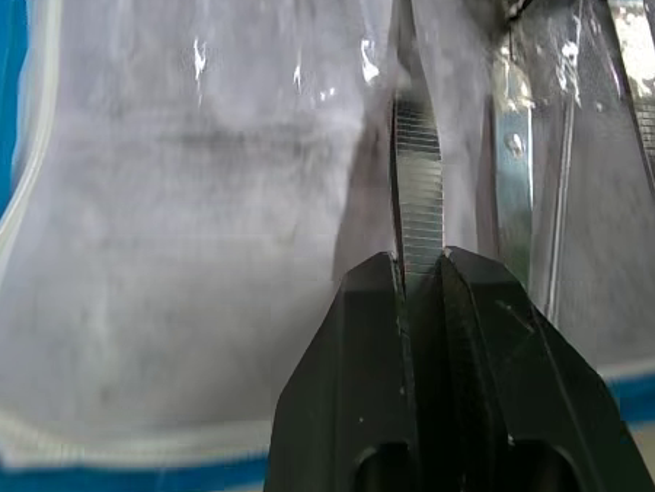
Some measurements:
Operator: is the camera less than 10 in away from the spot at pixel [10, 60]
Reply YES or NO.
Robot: YES
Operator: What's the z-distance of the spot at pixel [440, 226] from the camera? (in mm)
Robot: 103 mm
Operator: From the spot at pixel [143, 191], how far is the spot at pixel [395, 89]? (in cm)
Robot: 5.6 cm
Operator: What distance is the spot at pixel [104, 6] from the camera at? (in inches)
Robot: 4.7 in
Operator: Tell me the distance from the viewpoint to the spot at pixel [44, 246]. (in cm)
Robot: 10.3 cm
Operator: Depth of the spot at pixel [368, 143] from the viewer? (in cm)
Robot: 11.8 cm
